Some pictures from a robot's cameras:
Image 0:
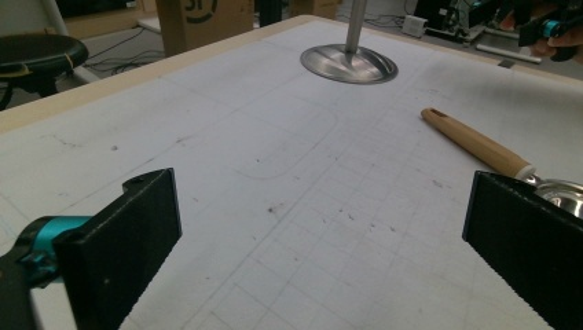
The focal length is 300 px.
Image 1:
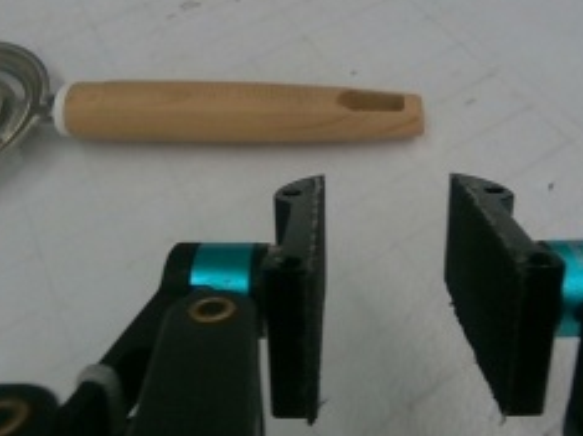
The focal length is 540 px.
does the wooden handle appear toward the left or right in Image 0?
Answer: right
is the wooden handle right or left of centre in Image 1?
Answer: left
